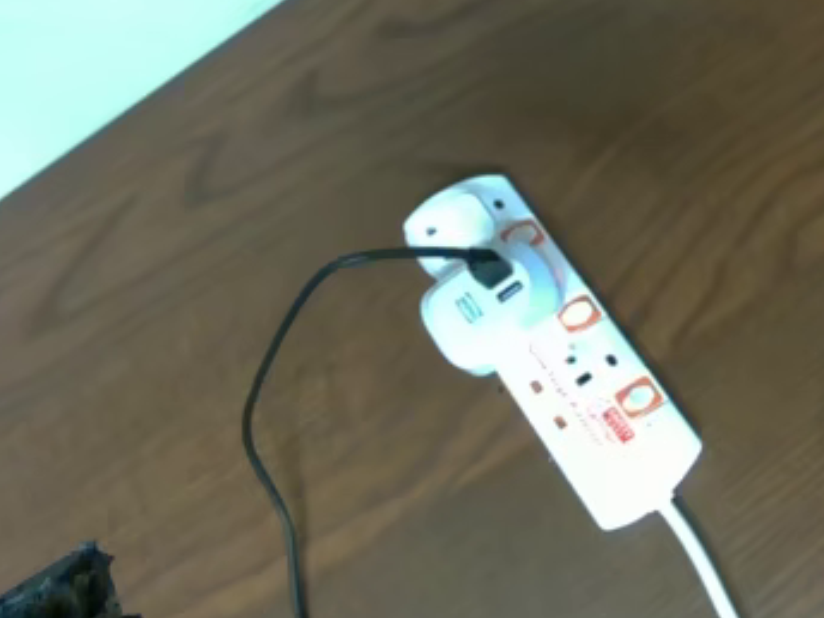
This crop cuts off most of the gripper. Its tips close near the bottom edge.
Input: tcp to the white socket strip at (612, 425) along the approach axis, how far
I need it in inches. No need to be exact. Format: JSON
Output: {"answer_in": 10}
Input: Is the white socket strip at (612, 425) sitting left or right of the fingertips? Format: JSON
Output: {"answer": "right"}
